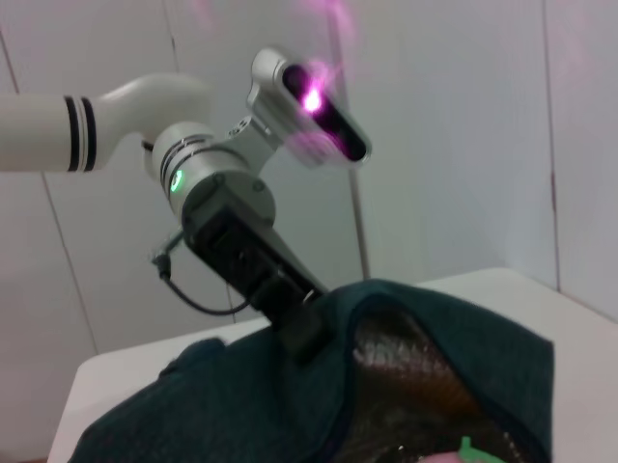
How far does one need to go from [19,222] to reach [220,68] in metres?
0.60

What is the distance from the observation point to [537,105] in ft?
2.10

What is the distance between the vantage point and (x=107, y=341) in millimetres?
1515

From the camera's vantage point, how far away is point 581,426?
470 millimetres

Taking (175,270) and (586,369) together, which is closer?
(586,369)

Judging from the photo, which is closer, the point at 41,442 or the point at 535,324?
the point at 535,324

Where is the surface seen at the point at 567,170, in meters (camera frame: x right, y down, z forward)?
(0.263, -0.066, 0.615)

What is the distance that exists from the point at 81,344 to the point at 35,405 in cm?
21.8

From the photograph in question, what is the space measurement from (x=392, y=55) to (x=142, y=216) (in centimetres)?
74.7

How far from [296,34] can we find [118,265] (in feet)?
2.32

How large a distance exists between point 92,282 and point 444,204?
0.94 meters

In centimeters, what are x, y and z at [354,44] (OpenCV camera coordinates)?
(7.9, -37.9, 117.8)

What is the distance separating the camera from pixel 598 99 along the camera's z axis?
1.807 ft

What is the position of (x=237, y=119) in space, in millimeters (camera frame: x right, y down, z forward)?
(-186, -272, 1389)

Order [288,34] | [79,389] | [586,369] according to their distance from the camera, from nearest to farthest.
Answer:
[586,369]
[79,389]
[288,34]

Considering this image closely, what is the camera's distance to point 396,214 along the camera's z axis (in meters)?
1.15

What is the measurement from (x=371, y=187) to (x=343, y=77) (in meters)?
0.27

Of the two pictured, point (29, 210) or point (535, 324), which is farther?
point (29, 210)

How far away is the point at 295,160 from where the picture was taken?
1.42 m

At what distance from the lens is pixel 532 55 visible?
0.63 metres

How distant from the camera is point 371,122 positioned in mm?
1184

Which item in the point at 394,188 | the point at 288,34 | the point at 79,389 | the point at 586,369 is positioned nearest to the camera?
the point at 586,369

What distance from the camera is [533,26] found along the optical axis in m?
0.62
